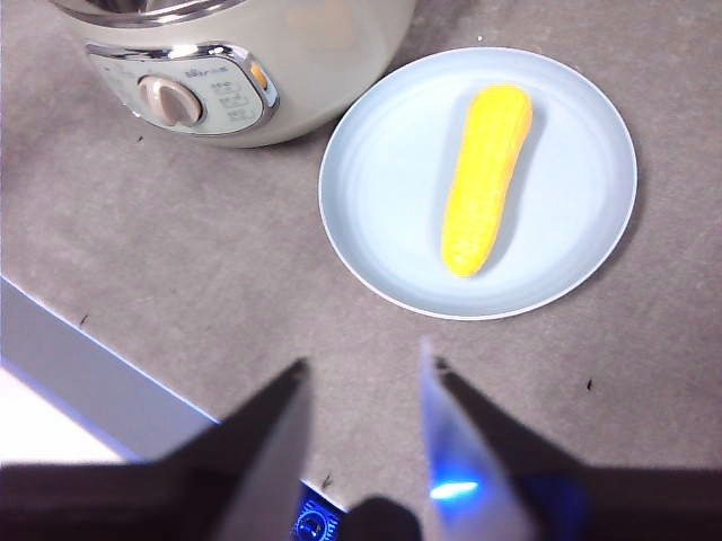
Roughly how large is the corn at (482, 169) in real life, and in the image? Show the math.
Physical span: about 13.1 cm
Edges: (452, 273), (509, 83)
Apparent span = sqrt((509 - 452)^2 + (273 - 83)^2) = 198 px
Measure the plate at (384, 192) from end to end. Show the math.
Physical span: about 19.9 cm
Edges: (318, 184), (636, 184)
Apparent span = 636 - 318 = 318 px
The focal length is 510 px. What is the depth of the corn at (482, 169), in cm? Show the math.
Depth = focal length * physical span / apparent span = 510 * 13.1 / 198 = 33.7 cm
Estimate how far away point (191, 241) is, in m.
0.382
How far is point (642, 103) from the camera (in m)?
0.347
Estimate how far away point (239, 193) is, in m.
0.389
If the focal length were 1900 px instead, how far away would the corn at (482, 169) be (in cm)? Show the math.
Depth = focal length * physical span / apparent span = 1900 * 13.1 / 198 = 125.7 cm
